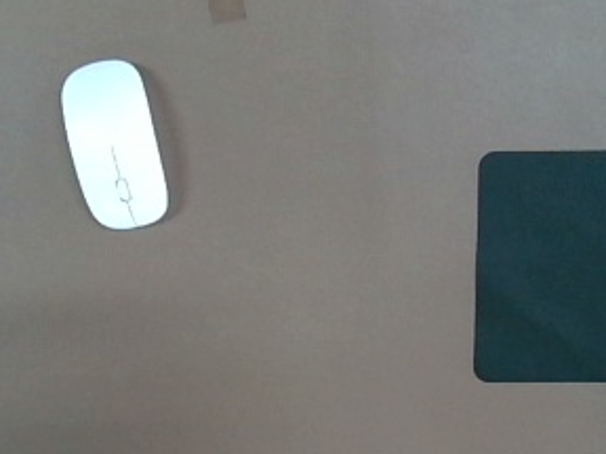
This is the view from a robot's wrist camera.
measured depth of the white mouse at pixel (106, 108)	21.7 inches
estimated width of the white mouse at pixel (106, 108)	2.4 inches
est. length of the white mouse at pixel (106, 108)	4.4 inches
